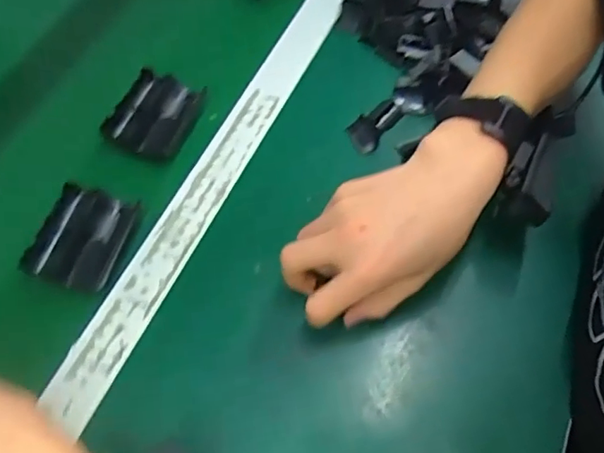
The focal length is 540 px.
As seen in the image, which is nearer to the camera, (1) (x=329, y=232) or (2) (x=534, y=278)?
(1) (x=329, y=232)

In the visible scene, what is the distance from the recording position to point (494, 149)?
35.0cm

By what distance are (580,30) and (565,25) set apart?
1.2cm

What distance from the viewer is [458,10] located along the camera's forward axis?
0.515 metres

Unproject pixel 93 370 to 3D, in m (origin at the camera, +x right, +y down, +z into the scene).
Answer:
(-0.149, 0.103, 0.388)

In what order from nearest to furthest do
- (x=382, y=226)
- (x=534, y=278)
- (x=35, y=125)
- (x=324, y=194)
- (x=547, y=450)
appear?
1. (x=382, y=226)
2. (x=547, y=450)
3. (x=534, y=278)
4. (x=324, y=194)
5. (x=35, y=125)

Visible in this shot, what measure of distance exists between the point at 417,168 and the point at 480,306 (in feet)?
0.427

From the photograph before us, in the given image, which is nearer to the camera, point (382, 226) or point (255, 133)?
point (382, 226)

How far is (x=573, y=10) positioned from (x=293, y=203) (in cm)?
25.3

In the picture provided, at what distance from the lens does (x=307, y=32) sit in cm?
54.2

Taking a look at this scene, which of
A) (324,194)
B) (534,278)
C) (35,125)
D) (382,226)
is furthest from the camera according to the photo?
(35,125)

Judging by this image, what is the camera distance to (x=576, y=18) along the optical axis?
38.6 centimetres

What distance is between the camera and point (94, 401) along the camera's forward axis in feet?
1.238

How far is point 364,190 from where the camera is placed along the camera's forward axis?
350 millimetres

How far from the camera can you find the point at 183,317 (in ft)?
1.332

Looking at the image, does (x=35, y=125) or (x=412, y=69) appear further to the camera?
(x=35, y=125)

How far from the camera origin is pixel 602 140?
0.474 m

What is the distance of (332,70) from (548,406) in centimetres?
34.3

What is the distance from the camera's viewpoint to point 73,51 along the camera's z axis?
21.63 inches

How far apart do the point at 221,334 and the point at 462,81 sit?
0.293 m

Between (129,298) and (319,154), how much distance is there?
19.9cm

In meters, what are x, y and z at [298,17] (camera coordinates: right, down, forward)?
(-0.003, -0.213, 0.550)

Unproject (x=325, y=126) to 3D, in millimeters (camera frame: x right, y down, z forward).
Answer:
(21, -90, 487)
